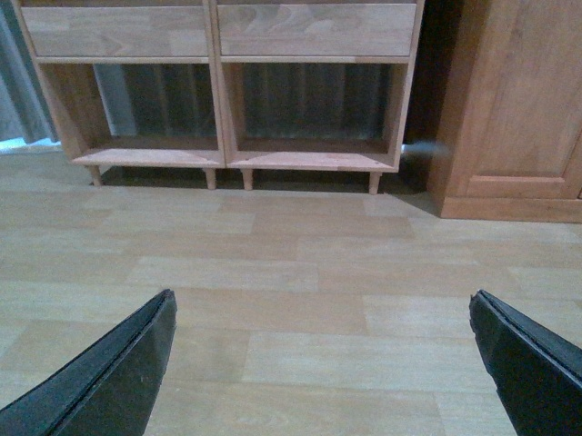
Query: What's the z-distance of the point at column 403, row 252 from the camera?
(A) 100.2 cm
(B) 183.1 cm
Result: A
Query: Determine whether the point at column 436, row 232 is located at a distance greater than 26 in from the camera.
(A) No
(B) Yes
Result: B
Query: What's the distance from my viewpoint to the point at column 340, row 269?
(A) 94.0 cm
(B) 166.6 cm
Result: A
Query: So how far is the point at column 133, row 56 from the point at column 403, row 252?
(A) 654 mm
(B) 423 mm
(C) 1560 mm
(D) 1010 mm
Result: D
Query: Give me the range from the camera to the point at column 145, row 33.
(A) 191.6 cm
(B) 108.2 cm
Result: B
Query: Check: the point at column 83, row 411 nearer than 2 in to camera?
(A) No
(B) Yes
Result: A
